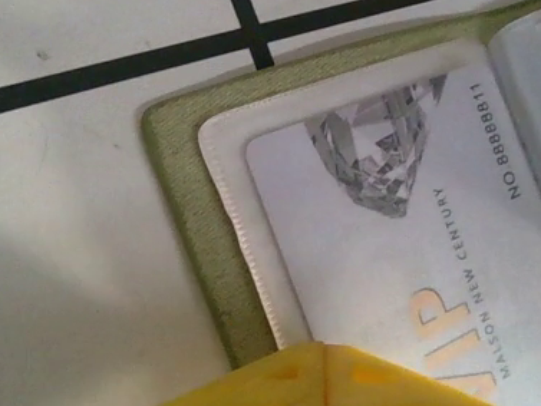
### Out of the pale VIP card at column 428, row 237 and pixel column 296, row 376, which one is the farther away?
pale VIP card at column 428, row 237

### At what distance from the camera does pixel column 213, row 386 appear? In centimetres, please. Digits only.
7.8

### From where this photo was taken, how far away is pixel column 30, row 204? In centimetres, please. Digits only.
9.0

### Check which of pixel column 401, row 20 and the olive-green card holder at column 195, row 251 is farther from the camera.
pixel column 401, row 20

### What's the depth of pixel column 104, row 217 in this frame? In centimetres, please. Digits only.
9.3

